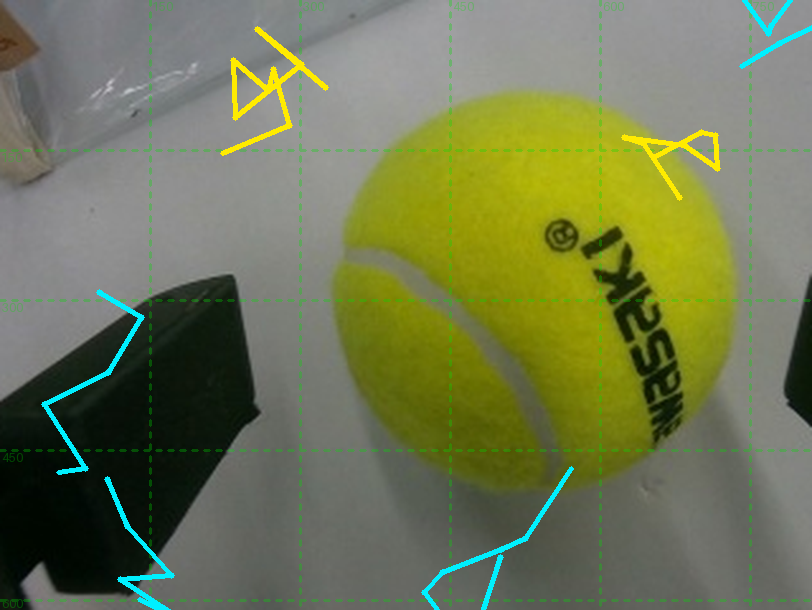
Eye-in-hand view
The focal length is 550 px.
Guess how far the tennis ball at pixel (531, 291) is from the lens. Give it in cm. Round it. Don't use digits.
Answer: Seven centimetres
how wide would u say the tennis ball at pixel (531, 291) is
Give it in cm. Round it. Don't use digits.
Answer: Six centimetres
